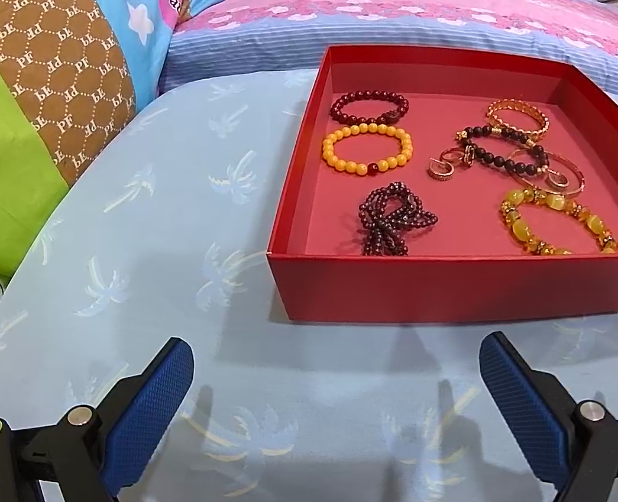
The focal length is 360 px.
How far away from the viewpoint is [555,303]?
135mm

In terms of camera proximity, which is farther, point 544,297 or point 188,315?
point 188,315

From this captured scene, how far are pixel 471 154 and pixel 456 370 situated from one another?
152 mm

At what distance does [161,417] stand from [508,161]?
238 mm

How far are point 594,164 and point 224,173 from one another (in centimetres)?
28.7

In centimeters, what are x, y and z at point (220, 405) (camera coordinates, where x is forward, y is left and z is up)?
(14.6, 3.9, -6.8)

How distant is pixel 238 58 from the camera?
0.409m

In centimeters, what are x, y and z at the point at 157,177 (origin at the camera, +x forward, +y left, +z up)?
(26.2, 11.9, 5.6)

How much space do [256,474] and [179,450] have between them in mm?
35

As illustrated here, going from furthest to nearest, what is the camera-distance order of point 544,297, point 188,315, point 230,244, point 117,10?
1. point 117,10
2. point 230,244
3. point 188,315
4. point 544,297

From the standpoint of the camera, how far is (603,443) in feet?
0.152

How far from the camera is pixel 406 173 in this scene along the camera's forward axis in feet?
0.747

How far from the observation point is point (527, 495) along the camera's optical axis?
101 mm

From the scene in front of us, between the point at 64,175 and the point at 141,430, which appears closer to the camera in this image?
the point at 141,430

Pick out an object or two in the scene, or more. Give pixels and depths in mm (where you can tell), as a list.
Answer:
- dark red bead bracelet [368,106]
- orange bead bracelet [366,148]
- black bead bracelet [501,148]
- shallow red tray [481,282]: 127 mm
- table [155,215]: 232 mm
- bunched purple strand [395,226]

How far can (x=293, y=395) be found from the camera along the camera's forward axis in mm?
146

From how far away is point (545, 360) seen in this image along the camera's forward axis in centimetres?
13.6

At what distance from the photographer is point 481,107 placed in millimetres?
277
